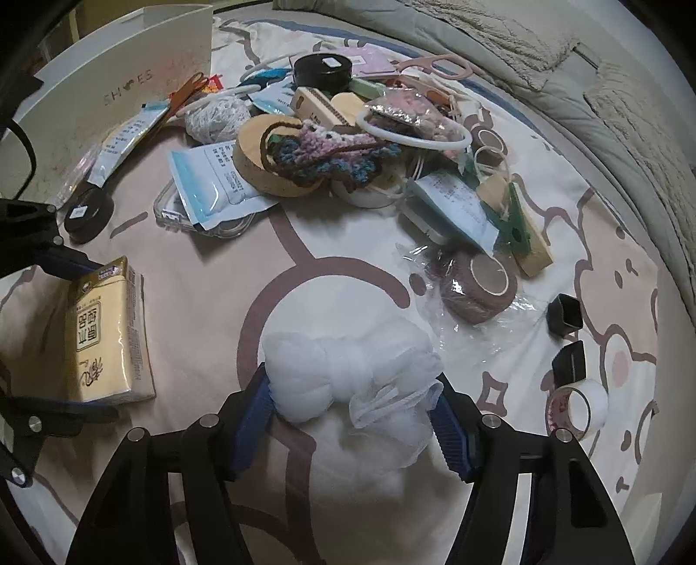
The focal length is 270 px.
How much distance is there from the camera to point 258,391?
93 mm

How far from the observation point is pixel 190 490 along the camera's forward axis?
4.5cm

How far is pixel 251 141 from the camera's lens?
133 millimetres

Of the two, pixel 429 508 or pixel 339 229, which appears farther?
pixel 339 229

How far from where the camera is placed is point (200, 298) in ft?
0.435

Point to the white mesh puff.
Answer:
[348, 383]

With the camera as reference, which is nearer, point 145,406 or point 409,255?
point 145,406

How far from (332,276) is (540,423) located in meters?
0.176

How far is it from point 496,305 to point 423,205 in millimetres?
75

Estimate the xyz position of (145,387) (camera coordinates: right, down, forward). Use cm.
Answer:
(-10.4, 4.5, 10.3)

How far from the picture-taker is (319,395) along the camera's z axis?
0.319 ft

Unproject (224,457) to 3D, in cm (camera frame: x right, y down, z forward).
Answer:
(-3.7, 4.6, 6.3)

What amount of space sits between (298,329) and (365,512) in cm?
10.5

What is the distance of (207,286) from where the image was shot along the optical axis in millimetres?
136

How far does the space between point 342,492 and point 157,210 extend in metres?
0.208

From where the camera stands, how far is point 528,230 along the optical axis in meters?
0.158

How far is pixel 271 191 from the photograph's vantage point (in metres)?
0.144
